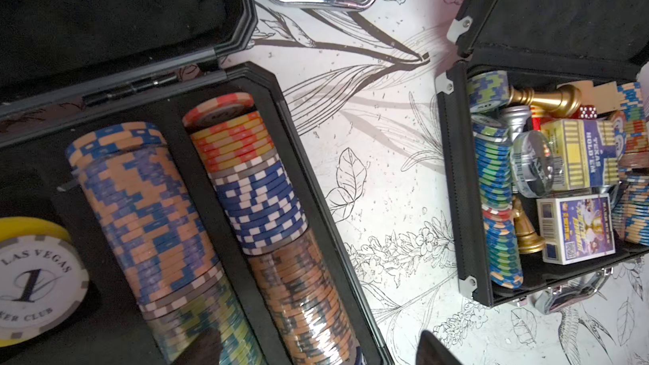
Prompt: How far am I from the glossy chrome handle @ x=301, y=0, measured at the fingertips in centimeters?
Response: It measures 23.0 cm.

